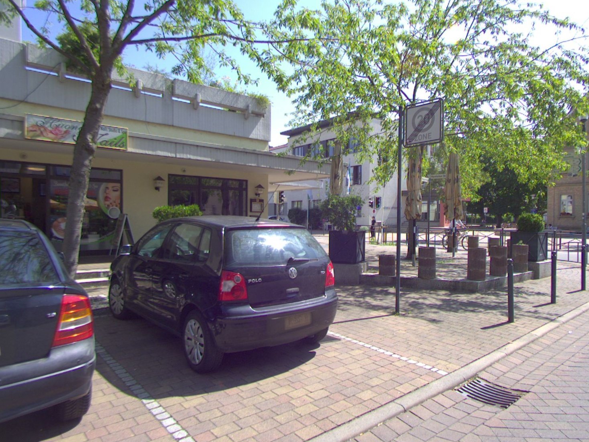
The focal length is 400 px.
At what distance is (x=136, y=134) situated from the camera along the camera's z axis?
39.5ft

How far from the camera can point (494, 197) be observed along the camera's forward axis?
200ft

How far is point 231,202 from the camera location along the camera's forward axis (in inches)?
650

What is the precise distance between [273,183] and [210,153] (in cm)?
719

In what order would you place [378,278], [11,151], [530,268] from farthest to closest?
1. [11,151]
2. [530,268]
3. [378,278]

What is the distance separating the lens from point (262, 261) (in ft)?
13.2

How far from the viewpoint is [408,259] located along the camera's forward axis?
38.4 feet

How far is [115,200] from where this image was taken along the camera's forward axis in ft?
38.4

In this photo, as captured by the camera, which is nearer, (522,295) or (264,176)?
(522,295)

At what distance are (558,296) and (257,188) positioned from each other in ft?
33.1

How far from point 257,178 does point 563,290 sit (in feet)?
33.0

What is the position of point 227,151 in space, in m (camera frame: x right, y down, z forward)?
(-1.92, -1.92, 11.55)

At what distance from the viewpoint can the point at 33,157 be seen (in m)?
10.5

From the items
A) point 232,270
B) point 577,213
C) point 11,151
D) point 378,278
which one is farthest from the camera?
point 577,213

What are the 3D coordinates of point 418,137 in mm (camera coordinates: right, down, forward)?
(1924, -1247, 6127)

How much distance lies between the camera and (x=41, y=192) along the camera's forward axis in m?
18.9

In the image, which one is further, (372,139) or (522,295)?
(372,139)

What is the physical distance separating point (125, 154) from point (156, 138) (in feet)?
3.47

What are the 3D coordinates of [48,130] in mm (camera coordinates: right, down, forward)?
(-5256, -1866, 8736)

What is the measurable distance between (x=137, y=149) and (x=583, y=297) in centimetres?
1012

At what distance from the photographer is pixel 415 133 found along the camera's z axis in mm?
6177

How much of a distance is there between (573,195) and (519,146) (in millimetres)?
39589

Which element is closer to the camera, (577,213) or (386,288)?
(386,288)
